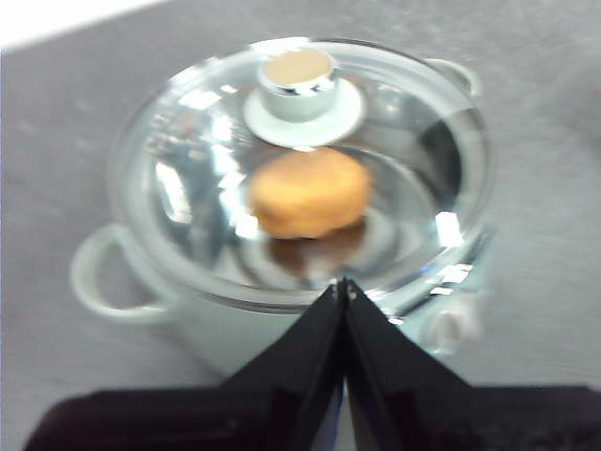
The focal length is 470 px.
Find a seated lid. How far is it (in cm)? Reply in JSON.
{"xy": [305, 168], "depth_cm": 33.3}
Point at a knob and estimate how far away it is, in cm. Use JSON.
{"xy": [301, 85], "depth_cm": 25.5}
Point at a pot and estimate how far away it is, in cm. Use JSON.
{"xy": [200, 309], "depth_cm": 25.5}
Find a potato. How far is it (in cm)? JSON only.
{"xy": [311, 192], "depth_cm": 32.5}
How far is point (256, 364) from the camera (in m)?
0.086
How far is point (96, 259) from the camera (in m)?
0.281
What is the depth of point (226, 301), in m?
0.239
